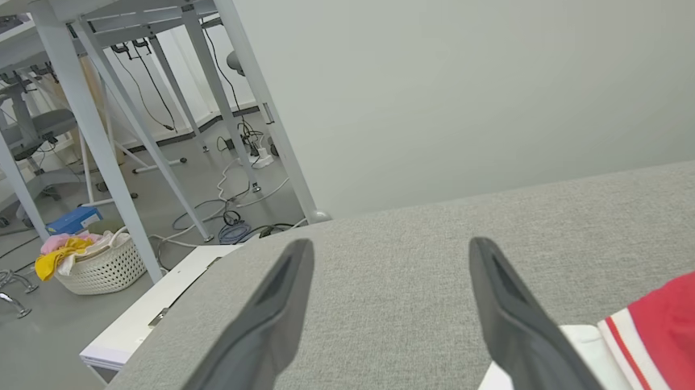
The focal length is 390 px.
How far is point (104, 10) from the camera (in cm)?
96.0
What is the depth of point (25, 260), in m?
1.724
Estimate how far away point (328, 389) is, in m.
0.242
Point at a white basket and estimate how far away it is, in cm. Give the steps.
Position in the image: (104, 272)
Endpoints: (93, 256), (108, 292)
Span in the image = sqrt((108 - 93)^2 + (292 - 256)^2) = 39 px
Real span ≈ 12.1 cm
Depth = focal length * real span / span in the image = 390 * 12.1 / 39 = 121.0 cm
